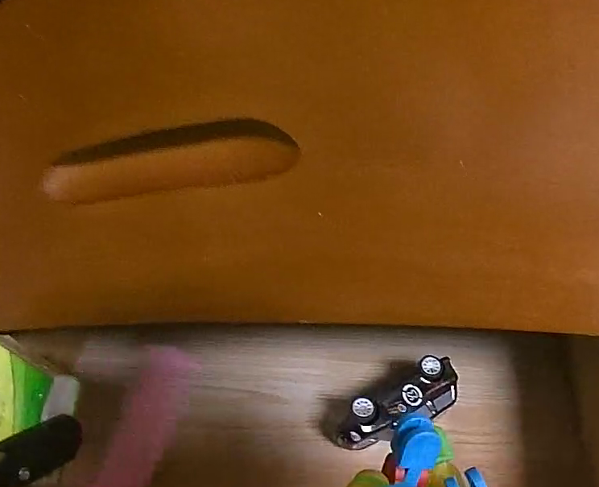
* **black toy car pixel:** (399, 400)
